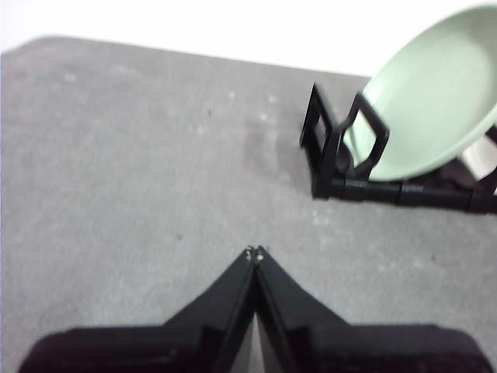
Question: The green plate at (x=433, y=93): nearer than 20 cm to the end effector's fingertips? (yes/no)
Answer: no

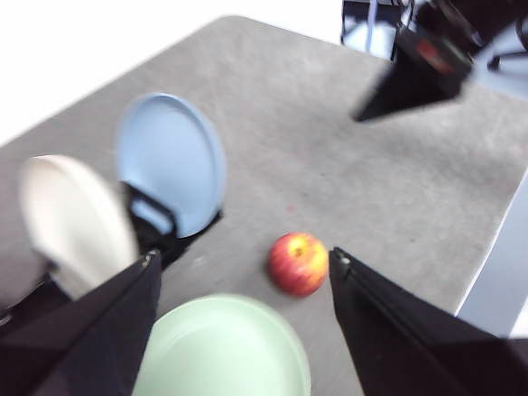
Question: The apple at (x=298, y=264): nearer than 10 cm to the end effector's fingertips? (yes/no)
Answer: no

